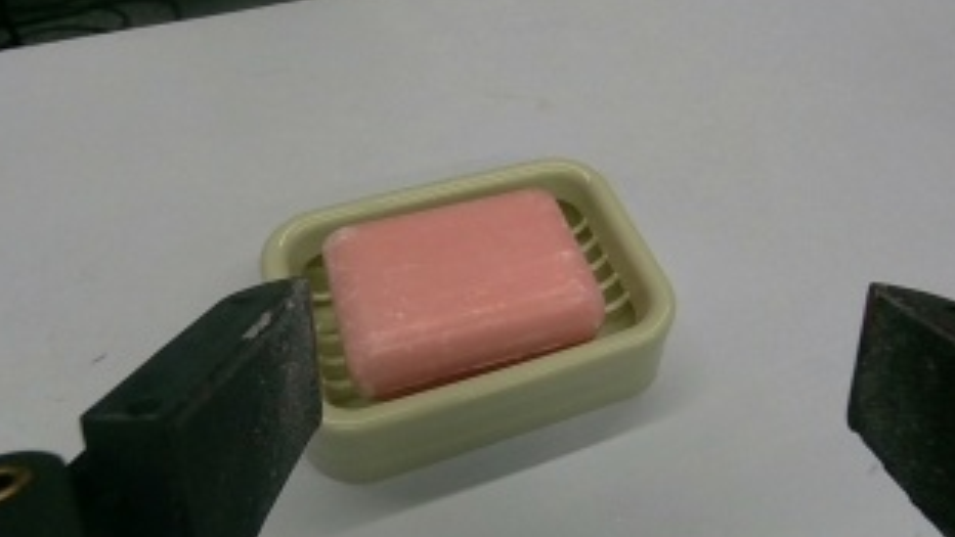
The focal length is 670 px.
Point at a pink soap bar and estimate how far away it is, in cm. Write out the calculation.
Pixel: (462, 283)
Edge pixels: (339, 319), (584, 258)
Size in the image = √((584 − 339)² + (319 − 258)²) = 252 px
Real size ≈ 7.4 cm
Depth = focal length × real size / size in the image = 670 × 7.4 / 252 = 19.7 cm
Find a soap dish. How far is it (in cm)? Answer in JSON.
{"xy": [382, 437], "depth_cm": 18.7}
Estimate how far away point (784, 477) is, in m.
0.212
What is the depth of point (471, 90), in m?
0.318
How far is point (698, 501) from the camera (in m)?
0.206
